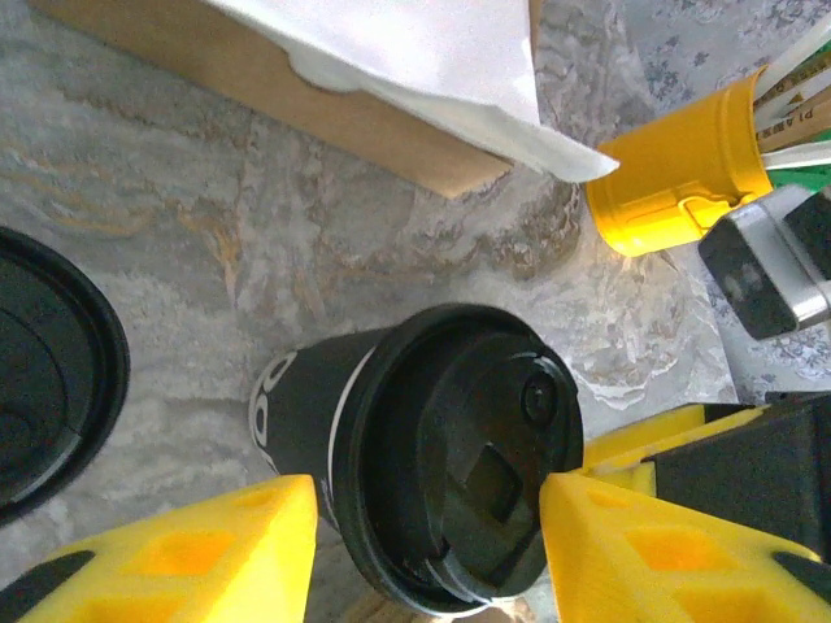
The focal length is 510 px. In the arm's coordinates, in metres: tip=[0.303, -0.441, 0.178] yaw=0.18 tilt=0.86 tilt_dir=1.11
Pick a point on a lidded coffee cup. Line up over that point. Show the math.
Lidded coffee cup: at (434, 430)
Spot straight below the gripper: (336, 482)
Error right in the picture ≈ 0.019 m
Error up in the picture ≈ 0.013 m
Picture right, in the arm's axes = (cos(yaw), sin(yaw)) = (cos(0.18), sin(0.18)) = (0.984, 0.179)
Picture up, in the arm's axes = (-sin(yaw), cos(yaw)) = (-0.179, 0.984)
Move = error right × picture right + error up × picture up = 0.019 × (0.984, 0.179) + 0.013 × (-0.179, 0.984) = (0.016, 0.016) m
Goal = tip + move = (0.303, -0.441) + (0.016, 0.016) = (0.319, -0.425) m
Distance to move = √(0.016² + 0.016²) = 0.023 m
Already lined up (within 0.02 m)? 0.023 ≥ 0.02, so no
